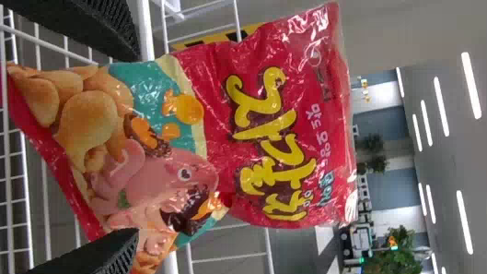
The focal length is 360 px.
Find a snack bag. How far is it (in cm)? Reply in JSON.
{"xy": [160, 147], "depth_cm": 21.4}
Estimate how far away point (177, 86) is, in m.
0.23
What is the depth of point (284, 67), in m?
0.24
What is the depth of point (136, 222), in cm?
23.1
